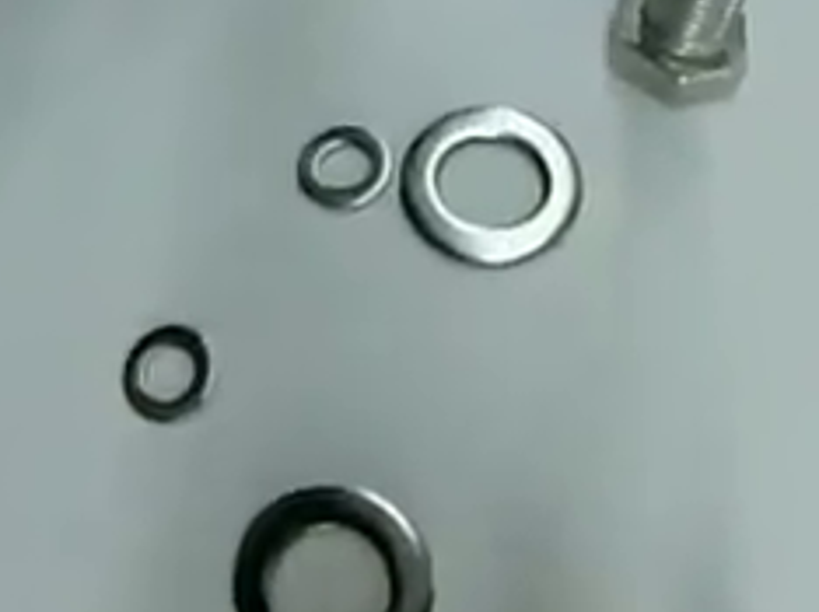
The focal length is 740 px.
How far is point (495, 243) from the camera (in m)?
0.14
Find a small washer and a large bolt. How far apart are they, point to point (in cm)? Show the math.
Small washer: at (327, 194), depth ~ 14.3 cm
Large bolt: at (677, 29), depth ~ 12.9 cm
Gap across the image ~ 7.9 cm
Depth gap = 14.3 - 12.9 = 1.4 cm
Total distance = sqrt(gap across the image**2 + depth gap**2) = sqrt(7.9**2 + 1.4**2) = 8.0 cm
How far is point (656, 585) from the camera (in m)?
0.13
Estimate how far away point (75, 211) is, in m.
0.15
